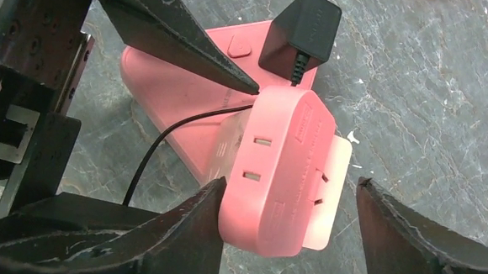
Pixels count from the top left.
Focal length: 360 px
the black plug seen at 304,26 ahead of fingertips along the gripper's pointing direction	9 cm
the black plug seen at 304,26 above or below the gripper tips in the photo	above
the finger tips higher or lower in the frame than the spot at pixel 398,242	higher
